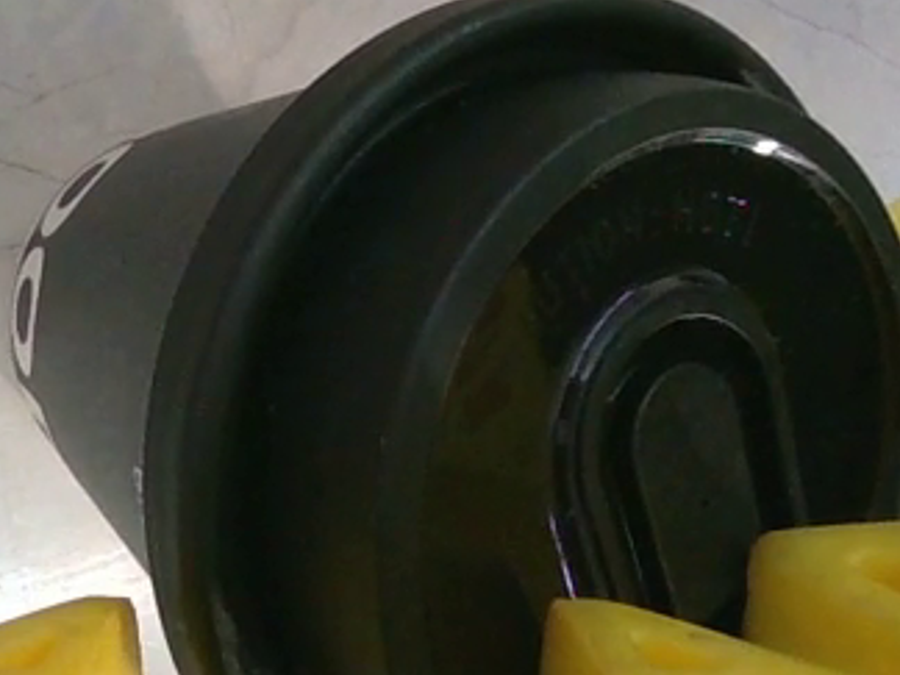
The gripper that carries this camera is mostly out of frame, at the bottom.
- How does the arm need to move the fingertips, in the gripper frame, to reach the dark cup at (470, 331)?
- The hand-frame displacement from the fingertips to the dark cup is 1.0 centimetres to the right, 2.9 centimetres up and 0.5 centimetres forward.
